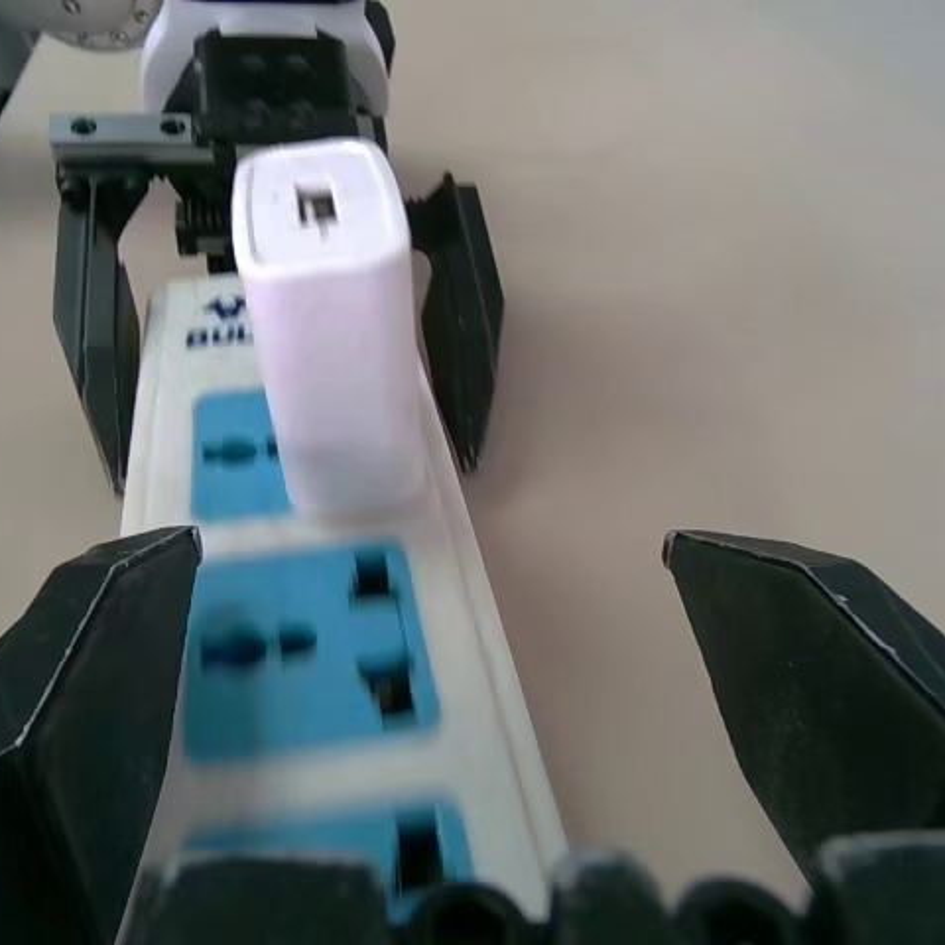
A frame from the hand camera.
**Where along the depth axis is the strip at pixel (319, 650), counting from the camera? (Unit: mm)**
113

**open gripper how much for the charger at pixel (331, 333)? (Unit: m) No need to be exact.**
0.02

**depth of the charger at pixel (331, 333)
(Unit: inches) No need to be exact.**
4

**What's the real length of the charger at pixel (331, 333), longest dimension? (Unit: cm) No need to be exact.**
6

